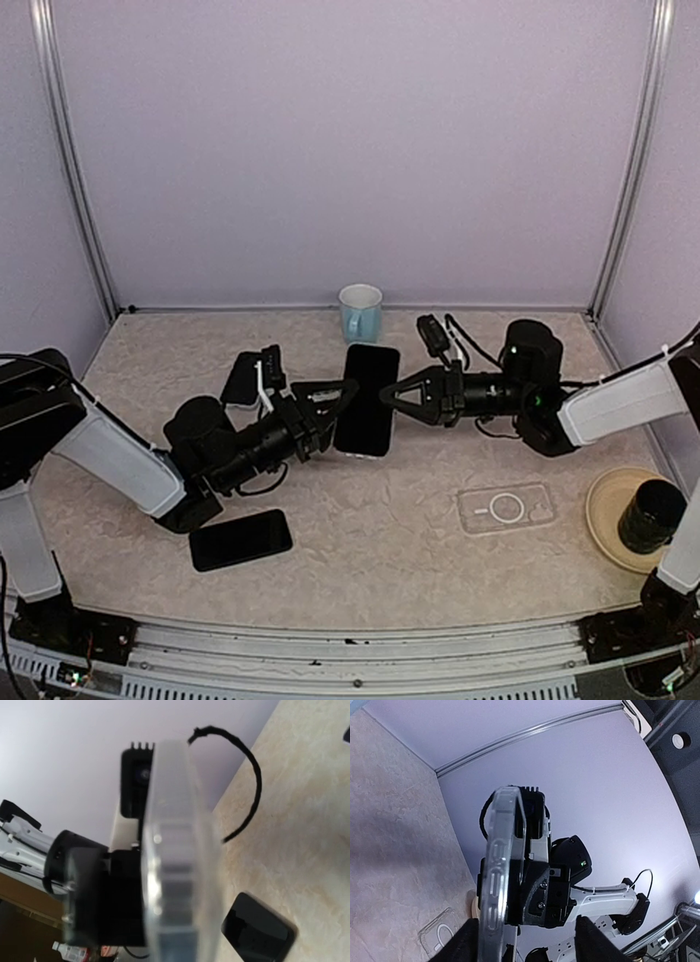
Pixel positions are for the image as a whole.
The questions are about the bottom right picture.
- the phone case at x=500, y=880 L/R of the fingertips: left
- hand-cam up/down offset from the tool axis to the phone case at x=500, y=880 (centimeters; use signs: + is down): -3.4
